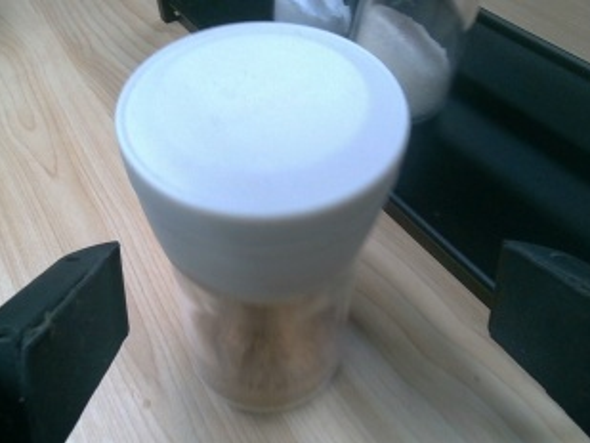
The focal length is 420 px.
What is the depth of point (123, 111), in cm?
7.9
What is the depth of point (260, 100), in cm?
8.0
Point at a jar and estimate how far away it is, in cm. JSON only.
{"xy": [411, 31], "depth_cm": 20.6}
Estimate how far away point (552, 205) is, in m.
0.223
